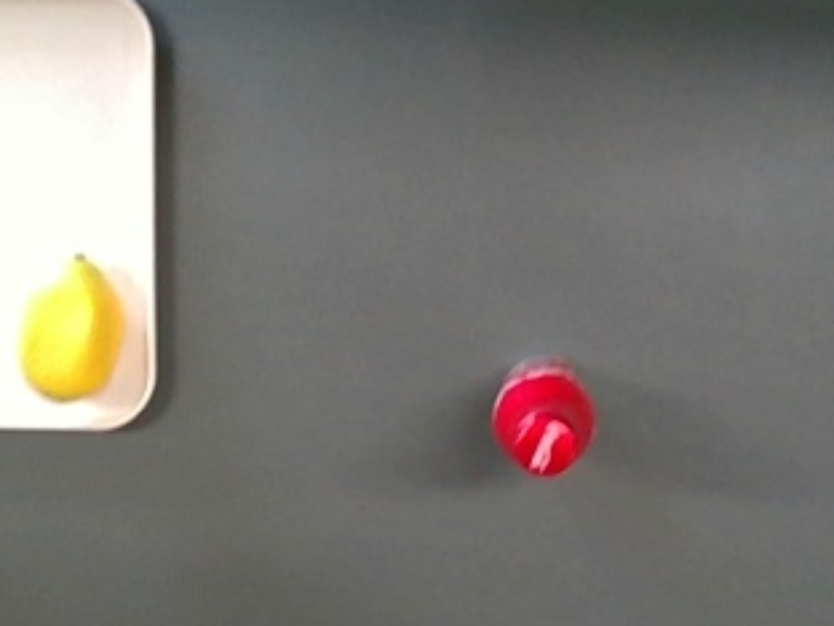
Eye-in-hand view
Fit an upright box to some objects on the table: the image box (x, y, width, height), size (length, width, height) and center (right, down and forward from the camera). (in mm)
red bottle: [492, 358, 101, 118], [45, 40, 178], [64, 48, 540] mm

